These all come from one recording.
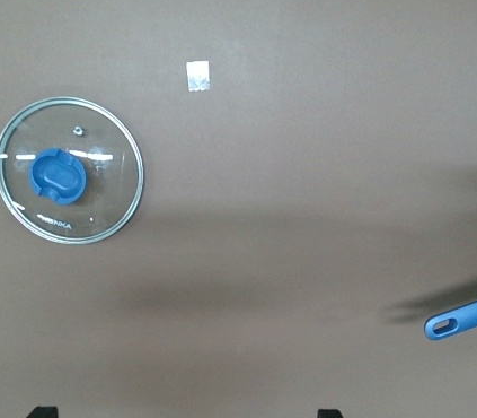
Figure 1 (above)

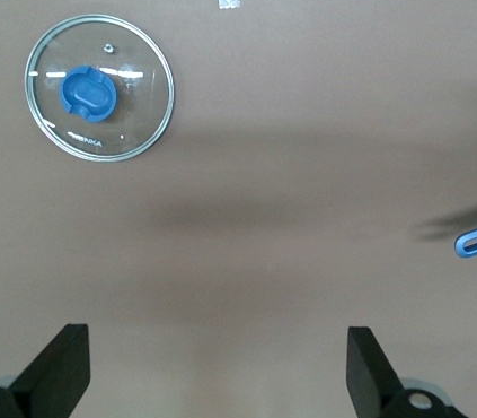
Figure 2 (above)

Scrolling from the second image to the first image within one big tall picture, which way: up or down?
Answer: up
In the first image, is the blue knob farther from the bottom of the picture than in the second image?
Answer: no
